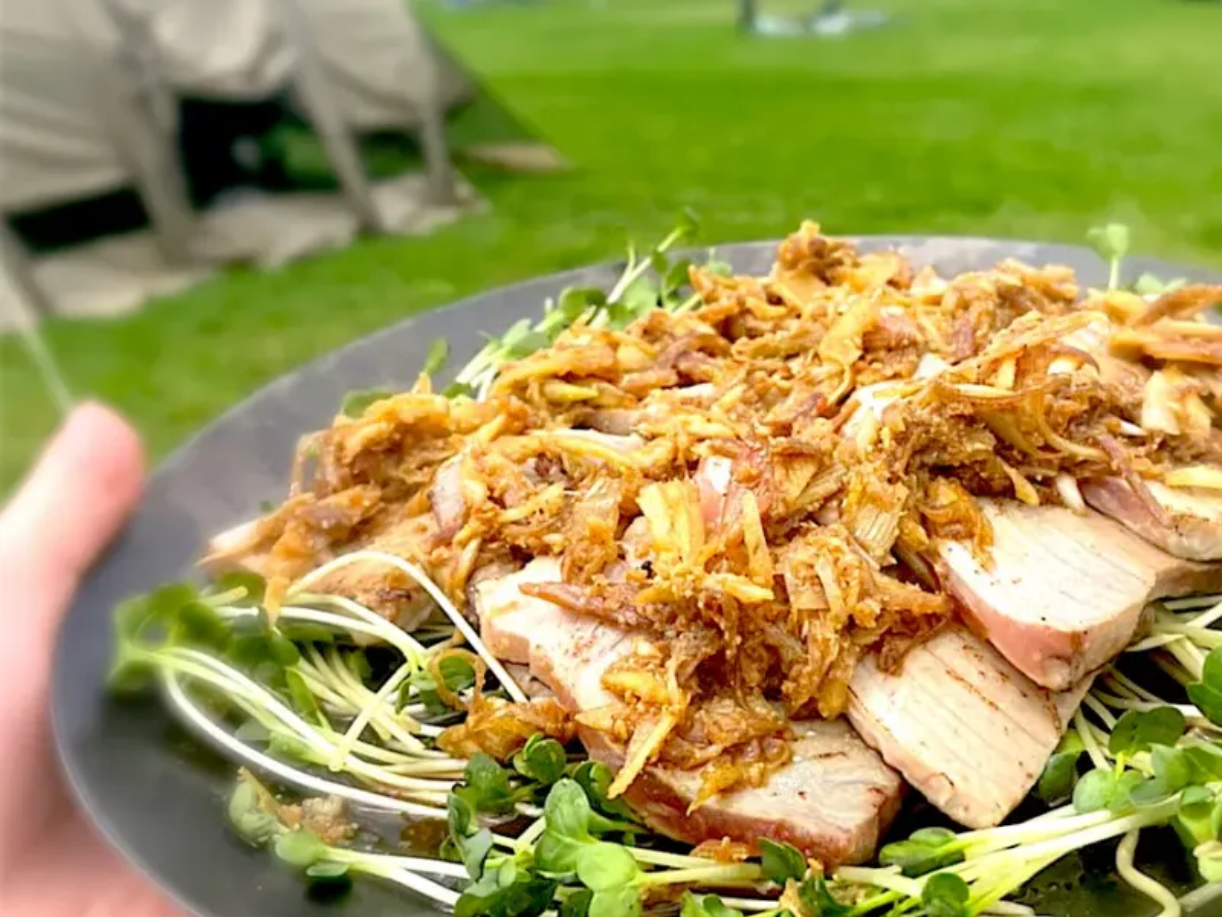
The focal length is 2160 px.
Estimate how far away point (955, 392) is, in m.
0.374
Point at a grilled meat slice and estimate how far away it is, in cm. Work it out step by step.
Pixel: (668, 797)
Opposite edges: (472, 604), (876, 845)
Apparent span = √((876 - 472)² + (845 - 604)²) = 470 px
Real span ≈ 7.5 cm
Depth = focal length · real span / apparent span = 2160 · 7.5 / 470 = 34.5 cm
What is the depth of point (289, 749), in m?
0.365
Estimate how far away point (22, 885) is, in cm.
41.6
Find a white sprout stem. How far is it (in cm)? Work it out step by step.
Pixel: (289, 719)
Opposite edges: (173, 651), (445, 795)
Apparent span = √((445 - 173)² + (795 - 651)²) = 308 px
Real span ≈ 5.3 cm
Depth = focal length · real span / apparent span = 2160 · 5.3 / 308 = 37.2 cm
